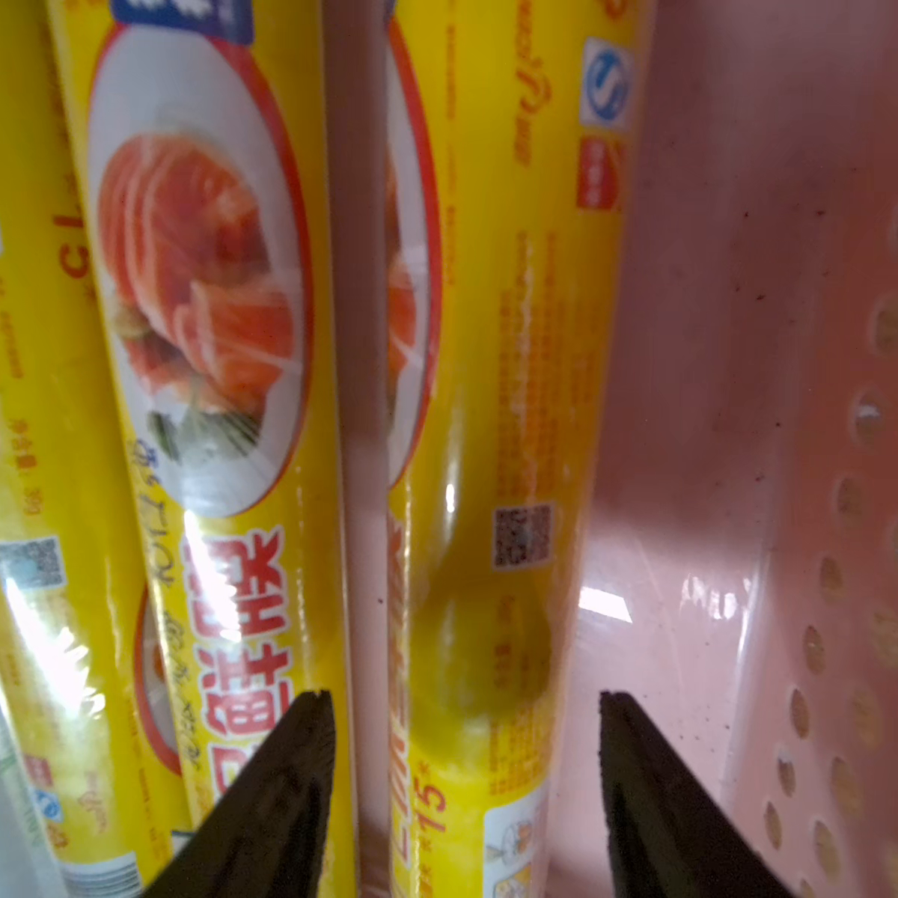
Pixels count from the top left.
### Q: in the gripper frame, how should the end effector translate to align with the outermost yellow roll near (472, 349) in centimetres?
left: 0.1 and up: 6.7

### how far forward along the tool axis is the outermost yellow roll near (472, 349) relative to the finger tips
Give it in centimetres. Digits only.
0.7

